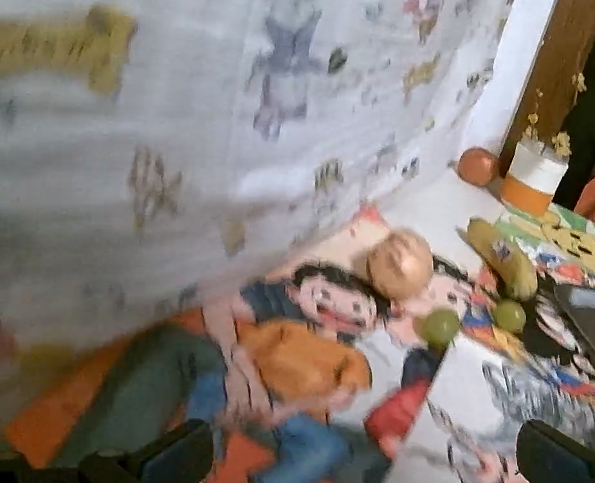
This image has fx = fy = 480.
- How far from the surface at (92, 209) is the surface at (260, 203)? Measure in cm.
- 9.9 cm
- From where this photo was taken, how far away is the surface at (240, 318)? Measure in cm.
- 27.9 cm
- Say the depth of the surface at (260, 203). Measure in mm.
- 244 mm
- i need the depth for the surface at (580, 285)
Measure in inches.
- 17.0 in
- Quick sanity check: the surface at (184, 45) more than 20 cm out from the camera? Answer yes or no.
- no
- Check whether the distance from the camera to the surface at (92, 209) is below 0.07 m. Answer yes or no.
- no
